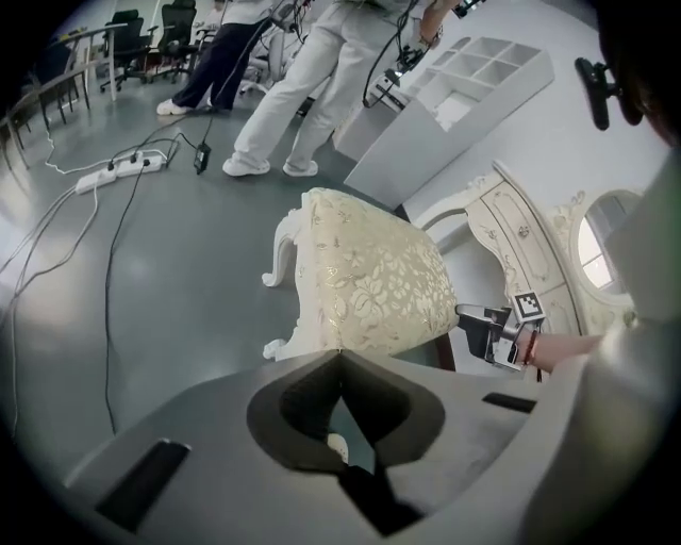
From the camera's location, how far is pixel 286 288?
0.558 metres

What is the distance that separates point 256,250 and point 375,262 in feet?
1.690

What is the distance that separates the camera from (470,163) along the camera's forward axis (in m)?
0.835

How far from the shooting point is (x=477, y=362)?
2.336 feet

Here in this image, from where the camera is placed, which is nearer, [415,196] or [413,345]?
[413,345]

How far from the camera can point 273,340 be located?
459mm

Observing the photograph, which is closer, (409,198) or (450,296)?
(450,296)

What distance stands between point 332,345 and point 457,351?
110.8 cm

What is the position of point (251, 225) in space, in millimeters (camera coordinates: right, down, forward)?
(-364, -192, 599)

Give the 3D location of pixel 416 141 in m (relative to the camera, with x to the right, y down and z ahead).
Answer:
(0.506, -0.869, 0.833)

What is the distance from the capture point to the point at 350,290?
167 millimetres

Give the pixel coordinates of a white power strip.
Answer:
(117, 168)

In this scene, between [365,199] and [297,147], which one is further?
[365,199]

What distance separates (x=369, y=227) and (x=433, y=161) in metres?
1.247

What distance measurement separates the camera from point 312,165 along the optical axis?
0.918m

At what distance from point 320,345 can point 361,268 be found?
0.312ft

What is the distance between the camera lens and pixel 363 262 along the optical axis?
7.58 inches

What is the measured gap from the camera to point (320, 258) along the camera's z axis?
0.180 meters
